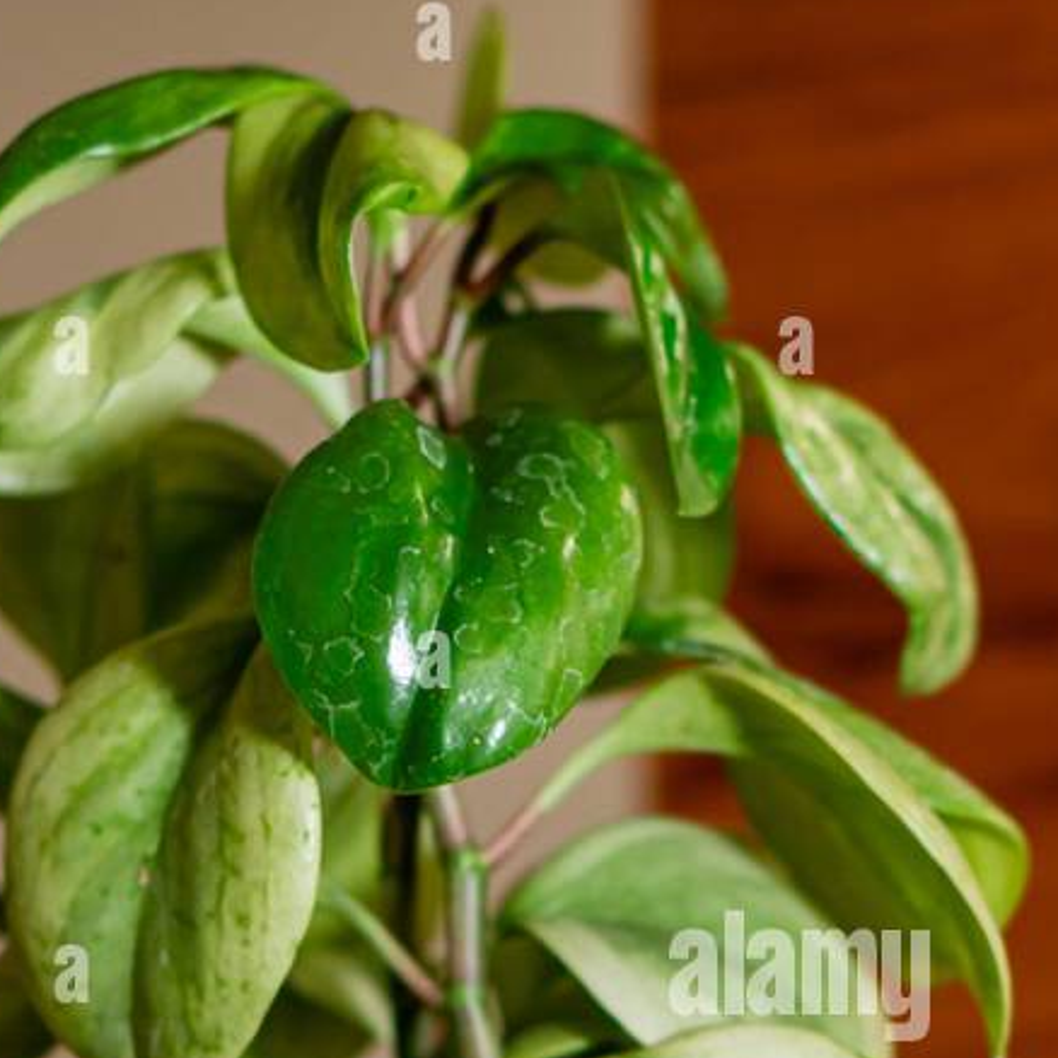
Camera distance of the green leaf @ <827, 815>? No need to be exact.
I'd estimate 0.92 meters.
What is the distance between the camera and the spot at pixel <121, 977>? No need to be exact.
It's about 0.86 meters away.
Give the 3D distance separating the spot at pixel <121, 977> and the spot at pixel <416, 752>. No need to be exact.
About 0.07 meters apart.
Check if the potted plant is closer to camera than the spot at pixel <416, 752>. Yes or no?
No.
Say the depth of the spot at pixel <858, 177>. No need to be exact.
The depth is 1.22 meters.
does the camera sit more than 0.5 meters from the spot at pixel <433, 711>
Yes or no?
Yes.
Measure how far the potted plant @ <341, 1003> and the green leaf @ <827, 815> are from each other. No need to be exact.
Roughly 0.10 meters.
